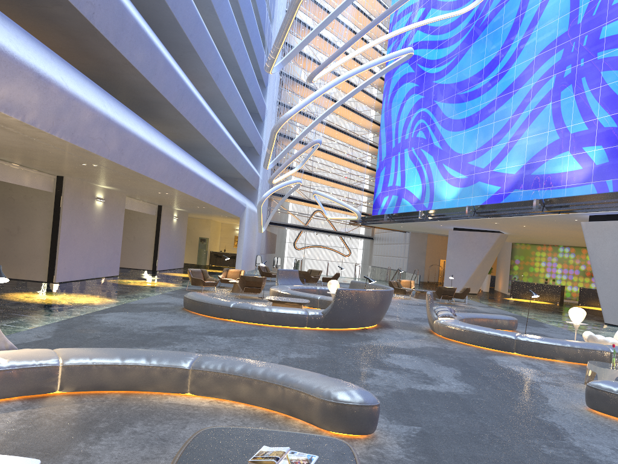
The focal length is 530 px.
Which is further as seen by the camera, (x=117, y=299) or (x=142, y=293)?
(x=142, y=293)

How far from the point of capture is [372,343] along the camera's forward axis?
1095 cm

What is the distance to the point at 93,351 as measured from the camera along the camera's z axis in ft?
19.7

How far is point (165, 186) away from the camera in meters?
17.8

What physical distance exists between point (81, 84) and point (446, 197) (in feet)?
81.7

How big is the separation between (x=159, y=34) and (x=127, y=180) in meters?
6.45

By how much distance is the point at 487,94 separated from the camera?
94.4ft

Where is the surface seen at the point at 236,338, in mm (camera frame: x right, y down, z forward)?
(-1376, 1658, 10117)

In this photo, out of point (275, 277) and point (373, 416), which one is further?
point (275, 277)

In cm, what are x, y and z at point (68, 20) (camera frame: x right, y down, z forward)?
(-577, -549, 1282)

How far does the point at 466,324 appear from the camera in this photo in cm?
1228

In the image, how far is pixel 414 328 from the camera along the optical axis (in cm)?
1401

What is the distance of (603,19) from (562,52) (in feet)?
7.53

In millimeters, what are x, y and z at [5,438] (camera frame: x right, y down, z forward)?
(-2490, 1547, 4392)

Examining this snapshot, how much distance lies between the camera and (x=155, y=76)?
14.9 m

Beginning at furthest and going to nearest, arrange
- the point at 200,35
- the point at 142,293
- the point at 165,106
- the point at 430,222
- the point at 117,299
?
the point at 430,222 > the point at 165,106 > the point at 200,35 > the point at 142,293 > the point at 117,299

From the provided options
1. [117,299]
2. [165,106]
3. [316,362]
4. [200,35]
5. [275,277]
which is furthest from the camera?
[275,277]

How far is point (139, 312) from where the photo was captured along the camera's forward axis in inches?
487

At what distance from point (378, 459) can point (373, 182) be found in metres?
57.3

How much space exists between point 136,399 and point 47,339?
3475mm

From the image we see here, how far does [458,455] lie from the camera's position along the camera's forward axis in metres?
4.96

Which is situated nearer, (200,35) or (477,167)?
(200,35)

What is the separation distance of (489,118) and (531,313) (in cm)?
1124
